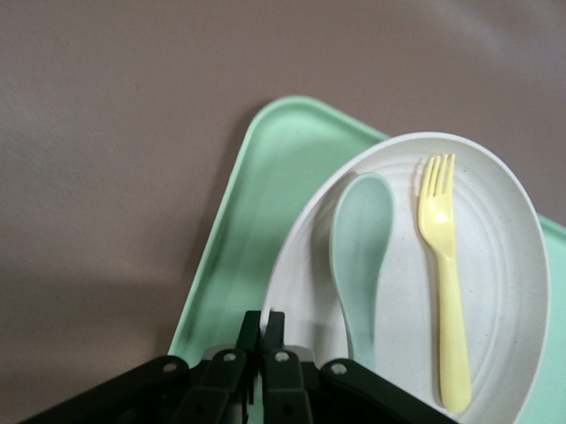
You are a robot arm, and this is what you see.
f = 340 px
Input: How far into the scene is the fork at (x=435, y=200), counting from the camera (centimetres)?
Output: about 19 centimetres
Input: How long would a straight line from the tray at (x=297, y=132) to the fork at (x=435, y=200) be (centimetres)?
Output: about 9 centimetres
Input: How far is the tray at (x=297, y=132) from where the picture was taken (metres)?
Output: about 0.21 metres
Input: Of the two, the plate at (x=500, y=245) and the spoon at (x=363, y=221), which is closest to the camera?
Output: the spoon
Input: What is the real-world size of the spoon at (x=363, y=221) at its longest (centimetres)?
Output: about 9 centimetres
